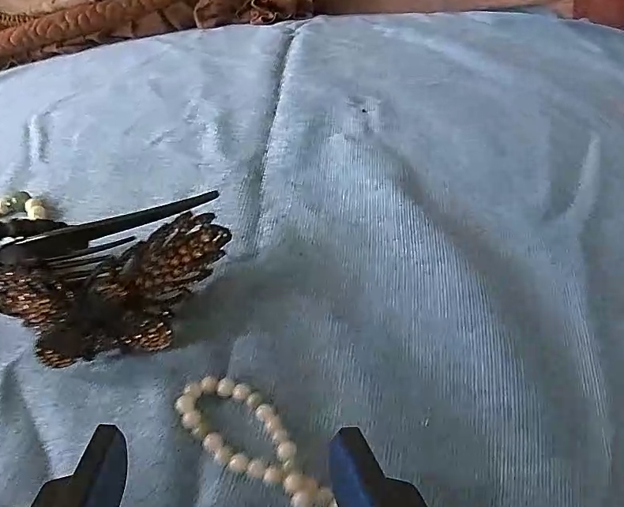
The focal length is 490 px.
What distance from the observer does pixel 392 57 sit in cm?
33.5

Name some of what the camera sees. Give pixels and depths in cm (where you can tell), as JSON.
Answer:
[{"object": "beaded black hair comb", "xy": [117, 279], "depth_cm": 15.6}, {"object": "thin pearl strand", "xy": [266, 460]}]

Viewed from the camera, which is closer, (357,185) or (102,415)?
(102,415)

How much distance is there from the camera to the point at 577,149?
243 mm

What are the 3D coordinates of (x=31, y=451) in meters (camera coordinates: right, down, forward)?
(-0.096, 0.068, 0.138)

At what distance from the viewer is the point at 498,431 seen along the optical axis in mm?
138

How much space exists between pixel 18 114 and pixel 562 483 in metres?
0.419

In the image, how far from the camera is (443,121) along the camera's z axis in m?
0.266

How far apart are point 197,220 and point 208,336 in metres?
0.043

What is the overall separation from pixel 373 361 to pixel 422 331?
2.2 cm

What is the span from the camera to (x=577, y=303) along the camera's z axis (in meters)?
0.171

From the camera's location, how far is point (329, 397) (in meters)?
0.153

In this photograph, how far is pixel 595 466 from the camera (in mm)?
124

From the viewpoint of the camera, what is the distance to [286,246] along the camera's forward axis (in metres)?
0.203

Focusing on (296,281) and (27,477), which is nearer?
(27,477)

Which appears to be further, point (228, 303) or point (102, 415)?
point (228, 303)

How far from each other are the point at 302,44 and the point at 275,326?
267 millimetres

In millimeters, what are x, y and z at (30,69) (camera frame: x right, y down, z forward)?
(-278, -201, 414)
